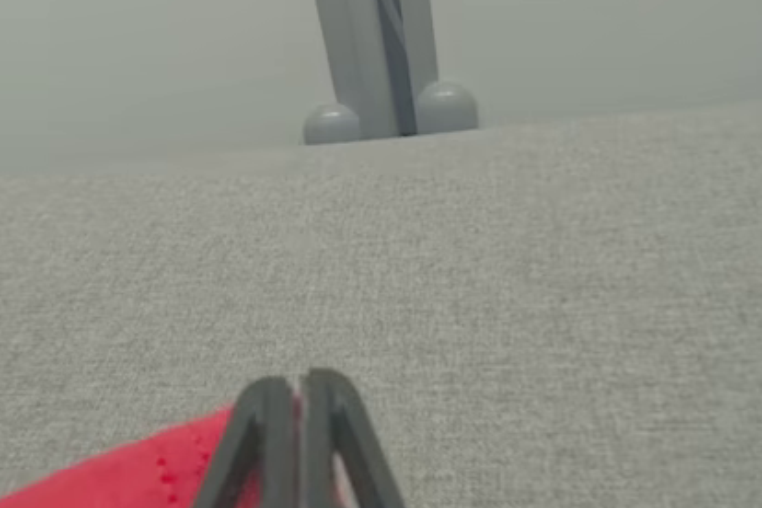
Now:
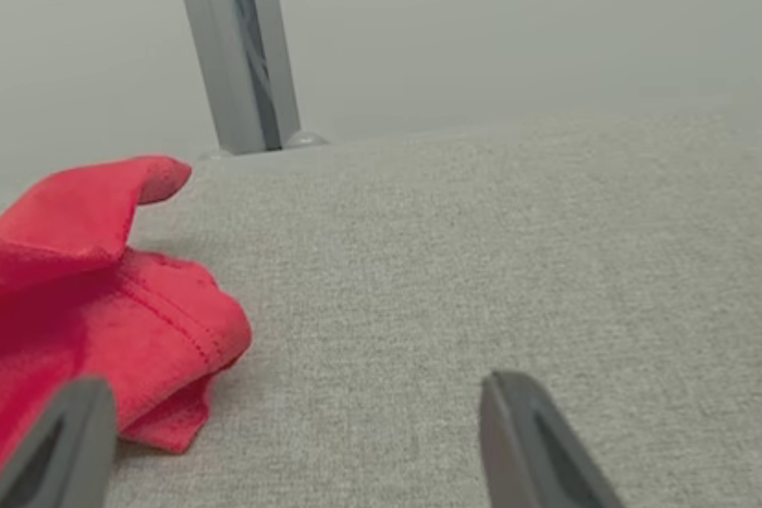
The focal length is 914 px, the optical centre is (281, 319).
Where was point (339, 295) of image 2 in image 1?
[556, 465]
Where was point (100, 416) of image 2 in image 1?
moved
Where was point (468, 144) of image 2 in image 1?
[731, 147]
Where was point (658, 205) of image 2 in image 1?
out of view
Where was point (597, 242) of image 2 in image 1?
out of view
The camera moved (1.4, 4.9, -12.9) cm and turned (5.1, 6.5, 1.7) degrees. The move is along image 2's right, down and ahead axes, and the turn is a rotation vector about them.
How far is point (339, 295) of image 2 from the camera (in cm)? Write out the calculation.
In image 1: (556, 465)
Lens distortion: small
Corrected for the turn = (556, 465) rotated by (-5.1, -6.5, -1.7) degrees = (455, 538)
Parallax in y = 538 − 295 = 243 px
Pixels from centre = 538 − 319 = 219 px
Depth = (focal length × move down − pixels from centre × move ahead) / parallax = (914 × 4.9 − 219 × (-12.9)) / 243 = (4478.6 − (-2825.1)) / 243 = 7303.7 / 243 = 30.1 cm
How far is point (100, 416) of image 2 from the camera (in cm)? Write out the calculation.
In image 1: it moved, so can't triangulate
Estimated depth ≈ 9.7 cm
